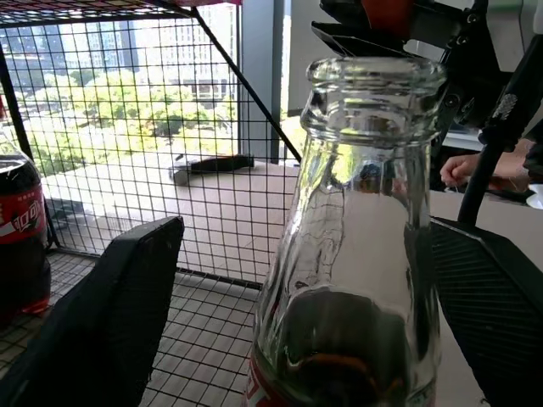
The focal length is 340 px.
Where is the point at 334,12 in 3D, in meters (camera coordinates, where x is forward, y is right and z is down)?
(0.168, 0.032, -0.097)

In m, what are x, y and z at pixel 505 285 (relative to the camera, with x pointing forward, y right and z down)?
(0.065, 0.045, 0.015)

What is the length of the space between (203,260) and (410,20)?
0.24 m

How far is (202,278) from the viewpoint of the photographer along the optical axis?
0.932 feet

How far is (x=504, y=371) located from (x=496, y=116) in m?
0.08

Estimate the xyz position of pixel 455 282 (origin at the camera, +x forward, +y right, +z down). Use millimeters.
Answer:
(76, 41, 17)

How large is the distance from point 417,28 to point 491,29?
4.4cm

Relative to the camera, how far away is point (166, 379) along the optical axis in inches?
7.60

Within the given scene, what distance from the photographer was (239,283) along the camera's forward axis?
27.6 cm

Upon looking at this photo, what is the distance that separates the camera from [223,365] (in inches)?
8.01

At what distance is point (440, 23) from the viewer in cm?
15.2

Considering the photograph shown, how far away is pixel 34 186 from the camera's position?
21.0 centimetres

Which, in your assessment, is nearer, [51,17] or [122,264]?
[122,264]

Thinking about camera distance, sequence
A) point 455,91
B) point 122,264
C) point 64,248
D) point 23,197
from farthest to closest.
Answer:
point 64,248 > point 23,197 > point 455,91 > point 122,264

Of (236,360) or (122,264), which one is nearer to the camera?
(122,264)

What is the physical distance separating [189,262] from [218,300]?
59mm

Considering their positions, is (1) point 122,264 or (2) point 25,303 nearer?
(1) point 122,264

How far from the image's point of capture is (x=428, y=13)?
15.0 centimetres

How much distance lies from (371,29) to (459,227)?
125 millimetres

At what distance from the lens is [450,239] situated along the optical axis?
0.08 m

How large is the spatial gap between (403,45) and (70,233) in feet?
1.10

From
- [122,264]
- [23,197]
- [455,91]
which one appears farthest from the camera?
[23,197]

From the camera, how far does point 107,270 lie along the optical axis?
6.4 cm
